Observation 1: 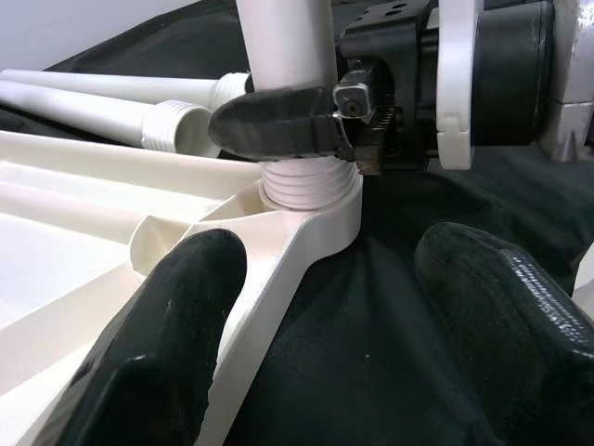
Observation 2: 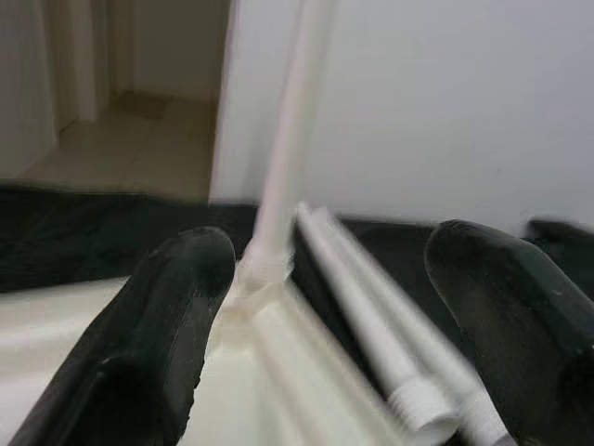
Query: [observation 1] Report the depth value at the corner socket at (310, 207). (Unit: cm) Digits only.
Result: 17.2
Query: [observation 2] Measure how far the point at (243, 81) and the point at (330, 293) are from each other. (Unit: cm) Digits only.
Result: 25.8
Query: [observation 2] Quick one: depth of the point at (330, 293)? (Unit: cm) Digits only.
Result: 37.1
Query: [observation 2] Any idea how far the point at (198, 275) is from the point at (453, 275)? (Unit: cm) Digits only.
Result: 5.7
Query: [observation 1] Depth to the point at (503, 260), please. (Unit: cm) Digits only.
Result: 7.1
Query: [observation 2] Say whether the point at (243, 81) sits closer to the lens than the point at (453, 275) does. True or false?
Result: false
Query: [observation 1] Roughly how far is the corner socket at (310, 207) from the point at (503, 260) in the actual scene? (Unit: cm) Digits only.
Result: 10.7
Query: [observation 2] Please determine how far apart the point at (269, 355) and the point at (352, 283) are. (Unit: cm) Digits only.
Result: 13.0
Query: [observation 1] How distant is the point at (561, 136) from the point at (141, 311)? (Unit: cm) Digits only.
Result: 12.2
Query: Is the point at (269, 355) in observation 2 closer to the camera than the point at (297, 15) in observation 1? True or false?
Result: false
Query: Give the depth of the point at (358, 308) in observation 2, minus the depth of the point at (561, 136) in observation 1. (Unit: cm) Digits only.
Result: 22.1
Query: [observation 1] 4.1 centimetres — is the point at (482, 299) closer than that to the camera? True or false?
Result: false
